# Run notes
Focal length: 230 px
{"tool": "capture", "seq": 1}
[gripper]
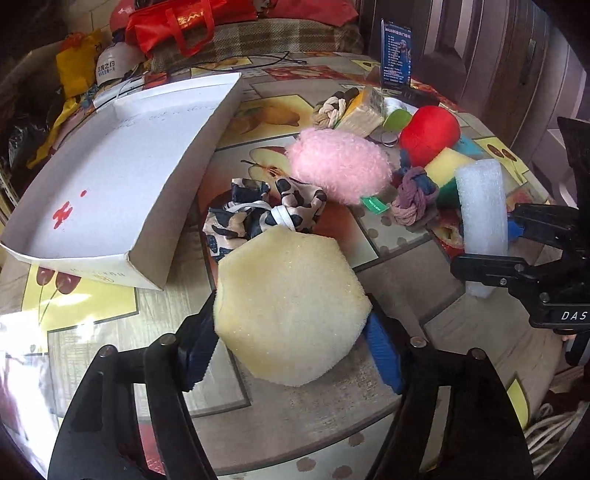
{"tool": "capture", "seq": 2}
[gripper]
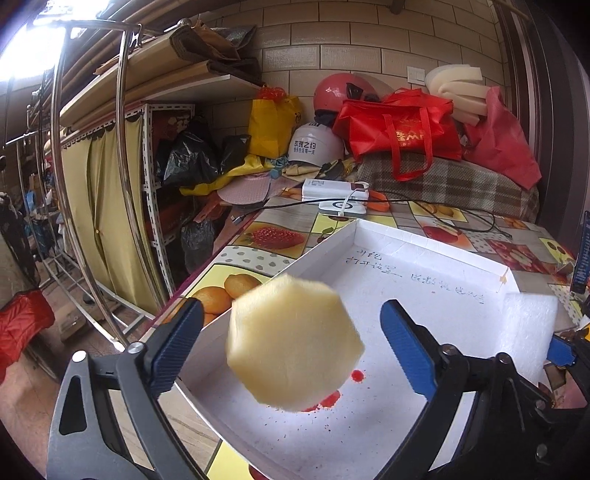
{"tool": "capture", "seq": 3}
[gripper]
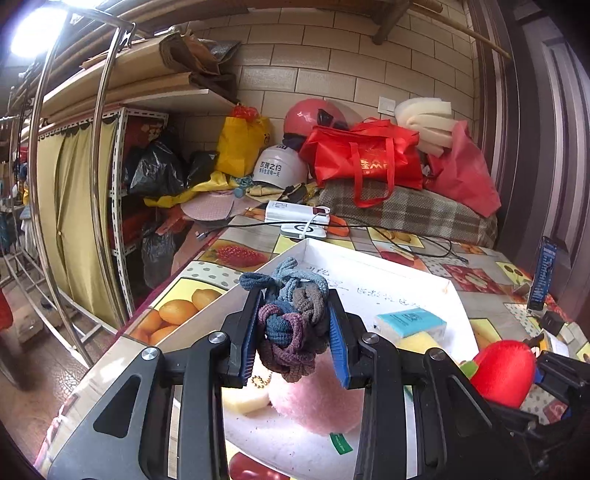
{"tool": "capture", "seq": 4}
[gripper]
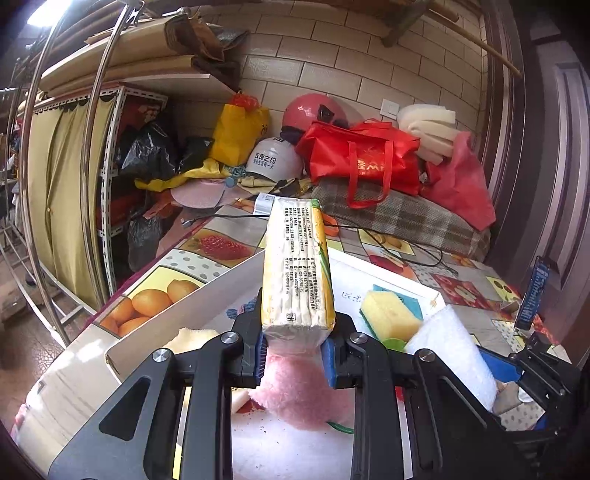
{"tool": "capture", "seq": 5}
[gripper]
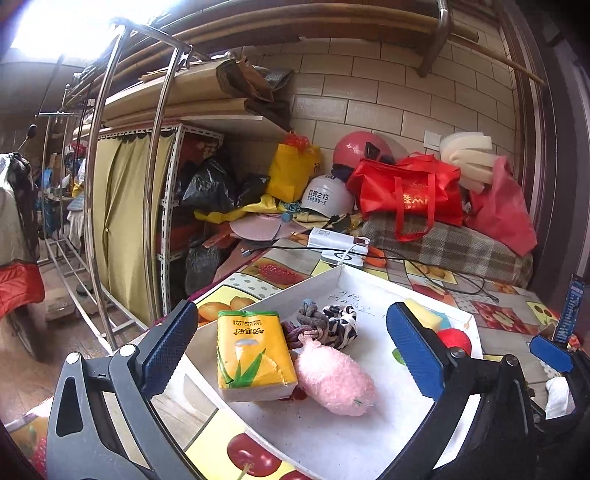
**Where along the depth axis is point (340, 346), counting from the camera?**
The depth is 21.2 cm.

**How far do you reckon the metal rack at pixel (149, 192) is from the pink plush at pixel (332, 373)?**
72.3 cm or so.

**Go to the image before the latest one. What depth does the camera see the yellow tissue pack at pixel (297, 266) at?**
Roughly 9.2 cm from the viewpoint.

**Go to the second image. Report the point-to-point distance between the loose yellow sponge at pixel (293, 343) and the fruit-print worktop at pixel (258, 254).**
21.5 cm or so.

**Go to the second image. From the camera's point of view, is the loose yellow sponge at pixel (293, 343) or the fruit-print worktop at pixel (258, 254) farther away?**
That's the fruit-print worktop.

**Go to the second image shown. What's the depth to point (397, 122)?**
Close to 55.5 cm.

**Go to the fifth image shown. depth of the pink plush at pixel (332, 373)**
Estimated at 13.6 cm.

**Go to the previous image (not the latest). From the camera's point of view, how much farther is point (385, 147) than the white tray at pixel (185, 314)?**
by 45.1 cm

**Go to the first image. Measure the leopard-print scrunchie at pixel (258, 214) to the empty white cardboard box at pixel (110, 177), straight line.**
I get 19.6 cm.

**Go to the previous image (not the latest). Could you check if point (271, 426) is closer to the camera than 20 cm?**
yes

